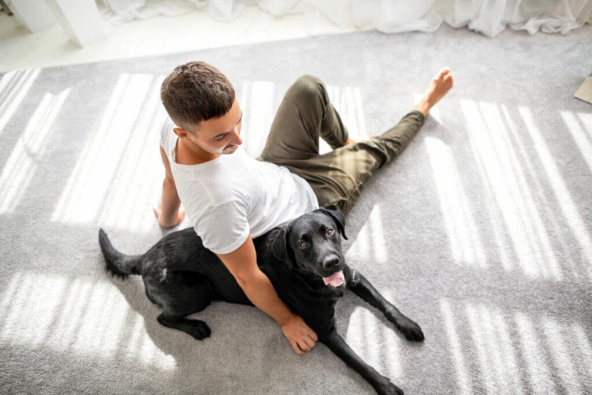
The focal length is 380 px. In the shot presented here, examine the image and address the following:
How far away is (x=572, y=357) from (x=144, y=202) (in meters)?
2.14

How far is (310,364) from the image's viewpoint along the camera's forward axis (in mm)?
1592

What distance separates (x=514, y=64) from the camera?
99.3 inches

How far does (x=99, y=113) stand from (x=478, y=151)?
2.47 meters

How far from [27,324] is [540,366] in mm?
2232

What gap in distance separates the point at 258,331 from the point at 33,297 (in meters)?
1.12

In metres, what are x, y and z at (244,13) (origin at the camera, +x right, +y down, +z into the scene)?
(-0.44, -1.58, 3.25)

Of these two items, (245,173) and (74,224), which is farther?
(74,224)

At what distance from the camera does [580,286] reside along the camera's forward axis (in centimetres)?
165

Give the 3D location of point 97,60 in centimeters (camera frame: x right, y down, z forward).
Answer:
(-156, -108, 299)

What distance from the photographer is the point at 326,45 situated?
2.84 meters

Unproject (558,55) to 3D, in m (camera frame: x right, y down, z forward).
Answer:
(1.75, -0.95, 2.52)

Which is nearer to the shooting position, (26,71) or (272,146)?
(272,146)

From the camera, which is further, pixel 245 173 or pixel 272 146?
pixel 272 146

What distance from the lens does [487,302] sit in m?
1.66

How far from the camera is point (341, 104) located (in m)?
2.46

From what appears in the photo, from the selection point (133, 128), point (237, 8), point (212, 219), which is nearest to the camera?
point (212, 219)

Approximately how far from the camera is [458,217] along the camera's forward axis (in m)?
1.92

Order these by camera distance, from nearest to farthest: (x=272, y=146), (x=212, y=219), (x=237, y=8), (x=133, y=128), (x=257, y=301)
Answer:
(x=212, y=219), (x=257, y=301), (x=272, y=146), (x=133, y=128), (x=237, y=8)

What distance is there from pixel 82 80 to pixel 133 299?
1.89 meters

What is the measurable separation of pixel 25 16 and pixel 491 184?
3779 millimetres

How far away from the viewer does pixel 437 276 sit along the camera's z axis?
1.75 metres

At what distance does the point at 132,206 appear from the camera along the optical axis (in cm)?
213
